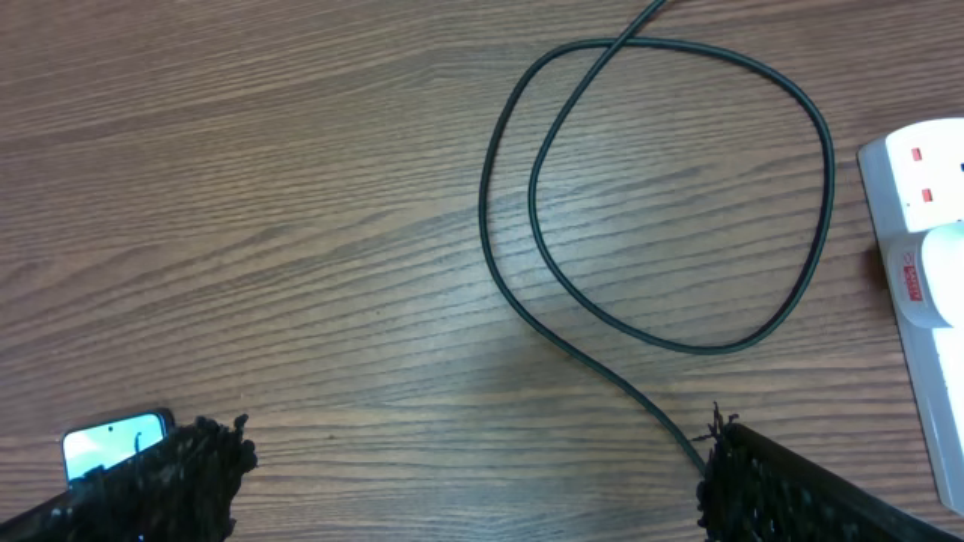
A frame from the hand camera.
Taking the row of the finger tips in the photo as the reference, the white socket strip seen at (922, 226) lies above it.
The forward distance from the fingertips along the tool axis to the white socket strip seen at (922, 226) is 0.164 meters.
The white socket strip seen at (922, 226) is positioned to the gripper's right.
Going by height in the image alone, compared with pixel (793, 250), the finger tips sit lower.
